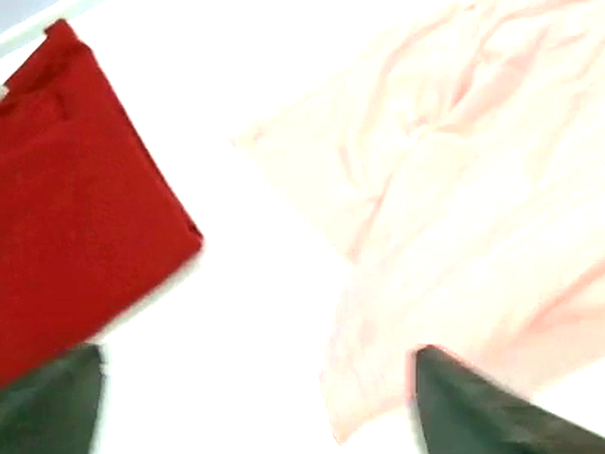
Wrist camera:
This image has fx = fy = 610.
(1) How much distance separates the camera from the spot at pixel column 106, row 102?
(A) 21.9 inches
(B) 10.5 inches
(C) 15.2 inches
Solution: (A)
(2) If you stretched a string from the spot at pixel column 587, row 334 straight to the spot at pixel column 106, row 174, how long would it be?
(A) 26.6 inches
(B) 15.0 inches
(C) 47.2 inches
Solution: (B)
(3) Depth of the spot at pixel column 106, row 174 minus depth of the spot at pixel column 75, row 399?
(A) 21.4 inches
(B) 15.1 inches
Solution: (B)
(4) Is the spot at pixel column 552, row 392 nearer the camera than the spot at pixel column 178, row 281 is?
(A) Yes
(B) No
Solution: (A)
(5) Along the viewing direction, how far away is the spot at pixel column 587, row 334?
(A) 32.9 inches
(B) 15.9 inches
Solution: (B)
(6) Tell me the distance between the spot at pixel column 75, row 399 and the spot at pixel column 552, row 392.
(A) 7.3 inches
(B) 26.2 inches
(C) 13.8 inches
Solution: (C)
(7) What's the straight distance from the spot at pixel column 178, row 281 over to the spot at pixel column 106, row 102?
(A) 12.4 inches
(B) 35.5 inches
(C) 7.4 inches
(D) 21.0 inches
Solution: (C)
